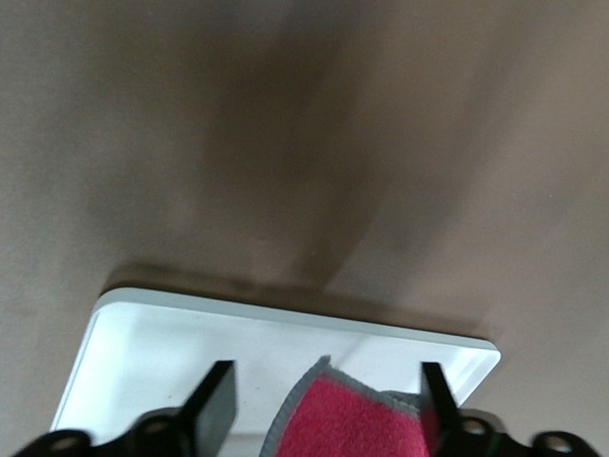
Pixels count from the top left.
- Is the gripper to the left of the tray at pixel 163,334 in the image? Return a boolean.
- false
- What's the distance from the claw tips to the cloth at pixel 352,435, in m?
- 0.026 m
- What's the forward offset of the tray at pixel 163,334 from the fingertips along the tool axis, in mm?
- 20 mm
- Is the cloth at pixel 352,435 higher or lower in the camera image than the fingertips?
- lower
